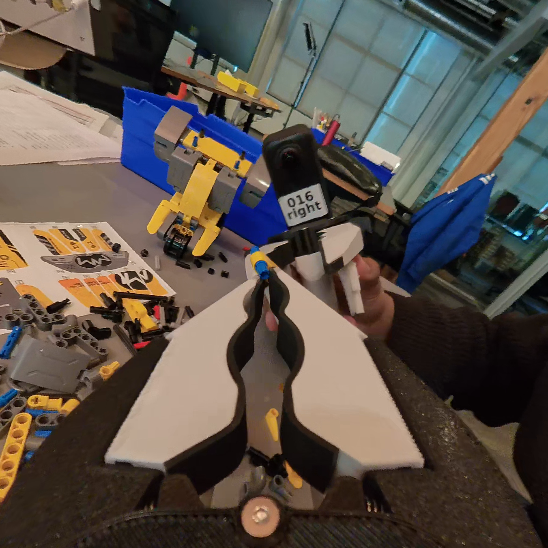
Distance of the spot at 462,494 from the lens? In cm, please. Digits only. 5.6
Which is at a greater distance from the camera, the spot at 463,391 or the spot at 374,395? spot at 463,391
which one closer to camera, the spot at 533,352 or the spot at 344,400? spot at 344,400
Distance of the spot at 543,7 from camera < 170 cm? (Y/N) N
